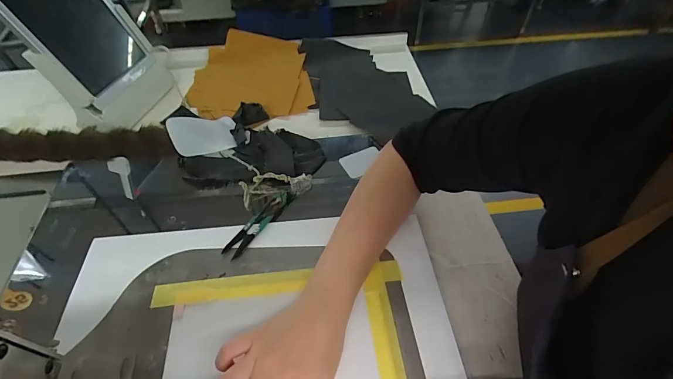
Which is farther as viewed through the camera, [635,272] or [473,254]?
[473,254]

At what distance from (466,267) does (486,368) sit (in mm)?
109

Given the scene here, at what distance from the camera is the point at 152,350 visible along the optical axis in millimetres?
329

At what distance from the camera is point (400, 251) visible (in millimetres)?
418

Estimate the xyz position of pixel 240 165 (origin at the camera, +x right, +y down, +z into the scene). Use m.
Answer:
(-0.132, -0.033, 0.473)

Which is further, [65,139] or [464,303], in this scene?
[65,139]

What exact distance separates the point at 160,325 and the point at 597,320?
1.228 ft

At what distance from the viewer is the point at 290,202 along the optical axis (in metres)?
0.449

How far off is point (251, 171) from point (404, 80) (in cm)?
37.3

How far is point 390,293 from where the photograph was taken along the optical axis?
371mm

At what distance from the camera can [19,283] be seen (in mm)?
380

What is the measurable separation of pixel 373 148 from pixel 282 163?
136 mm

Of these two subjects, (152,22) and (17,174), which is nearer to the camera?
(17,174)

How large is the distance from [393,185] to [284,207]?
0.148 metres

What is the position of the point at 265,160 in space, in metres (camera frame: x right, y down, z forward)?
(-0.095, -0.039, 0.466)

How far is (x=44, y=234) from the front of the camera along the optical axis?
413mm

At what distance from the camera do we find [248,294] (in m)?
0.367

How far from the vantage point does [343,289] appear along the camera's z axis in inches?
12.69

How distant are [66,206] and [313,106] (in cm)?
37.4

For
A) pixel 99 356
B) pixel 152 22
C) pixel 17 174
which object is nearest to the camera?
pixel 99 356

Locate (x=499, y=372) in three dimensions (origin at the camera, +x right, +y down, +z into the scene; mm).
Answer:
(161, 181, 341)

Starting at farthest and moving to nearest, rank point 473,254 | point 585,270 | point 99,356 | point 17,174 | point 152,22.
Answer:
point 152,22
point 17,174
point 473,254
point 99,356
point 585,270

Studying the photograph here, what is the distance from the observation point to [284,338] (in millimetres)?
301
